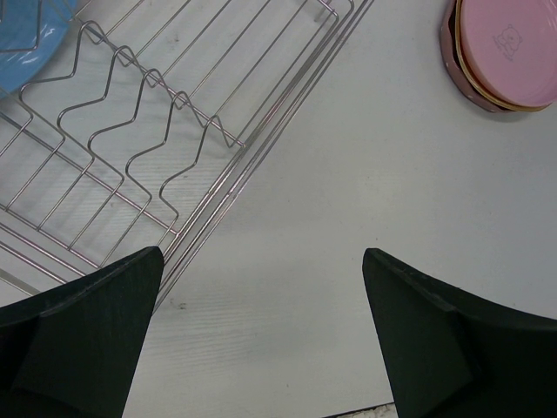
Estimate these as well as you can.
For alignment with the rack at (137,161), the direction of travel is left.
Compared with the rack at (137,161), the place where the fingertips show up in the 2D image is lower.
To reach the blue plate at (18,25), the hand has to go left.
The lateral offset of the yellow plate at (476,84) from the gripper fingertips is 25.4 cm right.
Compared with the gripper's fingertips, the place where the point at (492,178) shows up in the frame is higher.
